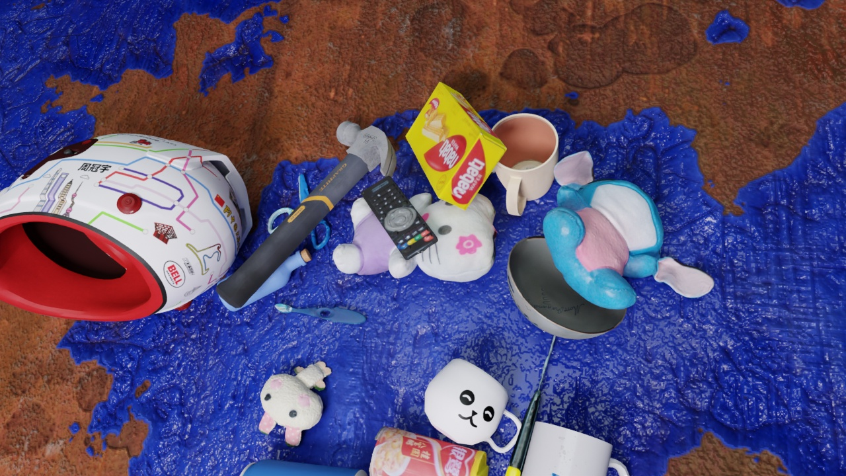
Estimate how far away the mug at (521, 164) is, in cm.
77.0
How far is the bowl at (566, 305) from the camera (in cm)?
71.1
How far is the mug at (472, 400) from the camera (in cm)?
69.0
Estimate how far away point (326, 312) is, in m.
0.804
